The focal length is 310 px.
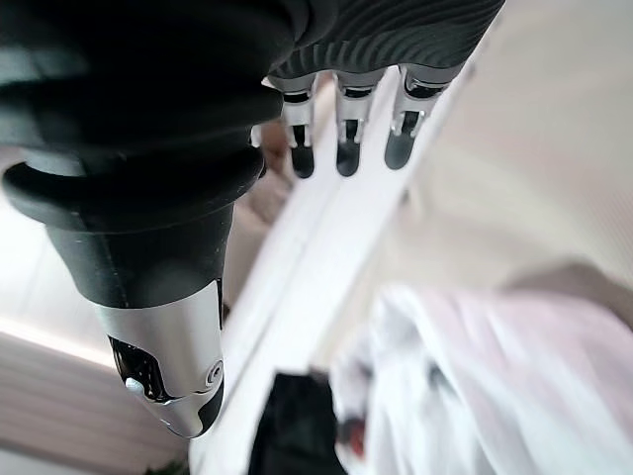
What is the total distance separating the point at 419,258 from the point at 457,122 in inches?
8.49

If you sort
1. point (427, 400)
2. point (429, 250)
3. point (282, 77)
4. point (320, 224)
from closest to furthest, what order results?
point (282, 77)
point (427, 400)
point (429, 250)
point (320, 224)

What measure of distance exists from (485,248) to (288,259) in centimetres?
59.0

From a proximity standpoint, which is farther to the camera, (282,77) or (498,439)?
(498,439)

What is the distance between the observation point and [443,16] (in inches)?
3.02

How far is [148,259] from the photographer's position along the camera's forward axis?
60mm

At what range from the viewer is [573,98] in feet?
1.00

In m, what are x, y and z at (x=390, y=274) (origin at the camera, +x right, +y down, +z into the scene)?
(0.123, 0.031, 0.437)

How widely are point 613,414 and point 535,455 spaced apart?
0.127ft

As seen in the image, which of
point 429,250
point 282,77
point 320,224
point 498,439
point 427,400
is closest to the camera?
point 282,77

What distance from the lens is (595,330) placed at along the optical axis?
0.544ft

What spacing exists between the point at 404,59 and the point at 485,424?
173 mm

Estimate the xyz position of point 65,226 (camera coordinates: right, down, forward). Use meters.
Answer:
(-0.038, -0.004, 0.051)

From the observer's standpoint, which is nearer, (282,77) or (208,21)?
(208,21)

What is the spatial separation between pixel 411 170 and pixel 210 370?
489 mm

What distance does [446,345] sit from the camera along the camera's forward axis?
0.19 meters

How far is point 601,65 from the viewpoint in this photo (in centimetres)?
29.0

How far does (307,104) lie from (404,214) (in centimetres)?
36.5

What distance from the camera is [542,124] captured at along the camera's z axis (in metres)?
0.32

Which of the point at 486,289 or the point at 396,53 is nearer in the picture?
the point at 396,53

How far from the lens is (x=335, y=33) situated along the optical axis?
0.08 m

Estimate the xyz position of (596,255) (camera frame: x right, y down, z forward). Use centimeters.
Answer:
(22.1, 0.3, 23.5)

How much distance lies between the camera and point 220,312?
87 millimetres
